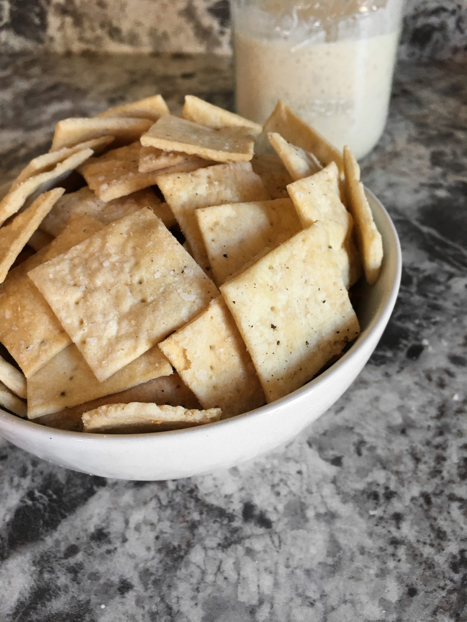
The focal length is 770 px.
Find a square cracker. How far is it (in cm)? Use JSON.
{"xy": [124, 290], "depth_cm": 26.3}
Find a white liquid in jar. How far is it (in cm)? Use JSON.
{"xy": [320, 84], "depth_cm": 36.1}
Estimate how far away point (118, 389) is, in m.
0.253
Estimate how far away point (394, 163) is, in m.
0.436
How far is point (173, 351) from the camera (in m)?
0.249
